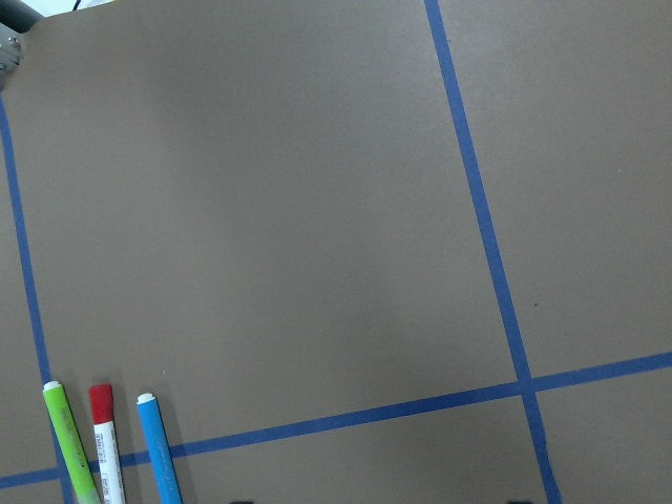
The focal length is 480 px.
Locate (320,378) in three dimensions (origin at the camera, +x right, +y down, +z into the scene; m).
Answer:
(-0.012, 0.102, 0.384)

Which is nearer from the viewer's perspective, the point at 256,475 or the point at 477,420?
the point at 477,420

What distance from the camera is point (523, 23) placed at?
37.2 centimetres

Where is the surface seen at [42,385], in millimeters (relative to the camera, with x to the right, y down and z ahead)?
(-262, 121, 430)

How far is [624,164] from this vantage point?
354 millimetres

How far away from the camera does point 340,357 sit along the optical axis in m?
0.382

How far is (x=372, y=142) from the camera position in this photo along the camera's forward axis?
1.274 ft

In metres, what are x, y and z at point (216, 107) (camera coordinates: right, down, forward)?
(-0.102, -0.122, 0.414)

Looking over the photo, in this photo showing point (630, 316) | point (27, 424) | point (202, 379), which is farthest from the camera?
point (27, 424)

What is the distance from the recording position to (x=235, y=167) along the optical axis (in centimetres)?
40.8

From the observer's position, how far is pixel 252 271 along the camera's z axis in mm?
400

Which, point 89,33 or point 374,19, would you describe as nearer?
point 374,19

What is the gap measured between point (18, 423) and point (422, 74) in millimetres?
463

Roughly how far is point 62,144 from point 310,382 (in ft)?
1.016

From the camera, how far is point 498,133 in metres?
0.371

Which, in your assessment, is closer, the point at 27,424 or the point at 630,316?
the point at 630,316

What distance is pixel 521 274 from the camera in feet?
1.188

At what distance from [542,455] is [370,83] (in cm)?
31.2

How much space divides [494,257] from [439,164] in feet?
0.273

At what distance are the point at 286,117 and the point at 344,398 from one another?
233 millimetres

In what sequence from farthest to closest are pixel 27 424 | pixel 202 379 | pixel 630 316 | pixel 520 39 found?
pixel 27 424, pixel 202 379, pixel 520 39, pixel 630 316

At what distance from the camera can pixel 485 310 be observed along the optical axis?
1.197ft

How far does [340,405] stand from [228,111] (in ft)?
0.854
